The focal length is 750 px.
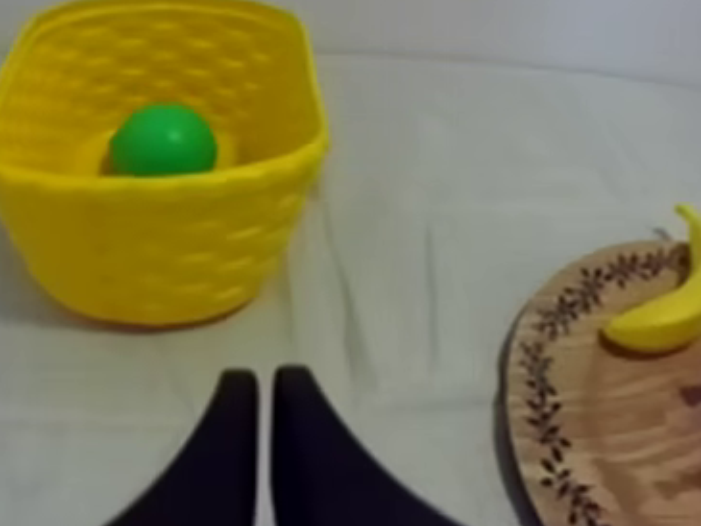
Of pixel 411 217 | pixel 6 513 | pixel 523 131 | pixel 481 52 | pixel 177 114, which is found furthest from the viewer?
pixel 481 52

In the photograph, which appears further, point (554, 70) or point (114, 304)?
point (554, 70)

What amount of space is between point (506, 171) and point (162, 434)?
33.9 centimetres

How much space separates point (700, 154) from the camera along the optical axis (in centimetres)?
63.6

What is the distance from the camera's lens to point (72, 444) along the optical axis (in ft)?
1.21

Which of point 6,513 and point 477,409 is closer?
point 6,513

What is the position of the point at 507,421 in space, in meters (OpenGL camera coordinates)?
(0.090, -0.088, -0.406)

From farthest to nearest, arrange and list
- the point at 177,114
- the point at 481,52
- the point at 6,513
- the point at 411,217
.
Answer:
the point at 481,52 > the point at 411,217 > the point at 177,114 > the point at 6,513

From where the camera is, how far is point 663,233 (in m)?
0.54

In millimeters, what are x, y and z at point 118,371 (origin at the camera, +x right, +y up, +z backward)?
(-131, -62, -406)

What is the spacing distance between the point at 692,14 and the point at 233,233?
566 millimetres

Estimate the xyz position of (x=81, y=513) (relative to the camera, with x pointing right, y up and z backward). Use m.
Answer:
(-0.132, -0.126, -0.339)

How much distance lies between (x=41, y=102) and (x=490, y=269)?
0.32 metres

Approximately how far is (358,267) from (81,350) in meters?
0.19

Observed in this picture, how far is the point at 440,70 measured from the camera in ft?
2.21

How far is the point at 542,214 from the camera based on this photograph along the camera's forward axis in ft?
1.78

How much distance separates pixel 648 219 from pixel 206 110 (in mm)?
352

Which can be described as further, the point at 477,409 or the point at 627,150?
the point at 627,150

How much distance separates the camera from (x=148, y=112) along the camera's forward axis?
1.562 feet

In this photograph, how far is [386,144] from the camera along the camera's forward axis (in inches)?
23.05

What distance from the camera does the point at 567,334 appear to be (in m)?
0.46

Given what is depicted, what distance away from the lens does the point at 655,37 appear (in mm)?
693

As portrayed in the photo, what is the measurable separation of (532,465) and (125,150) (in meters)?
0.32
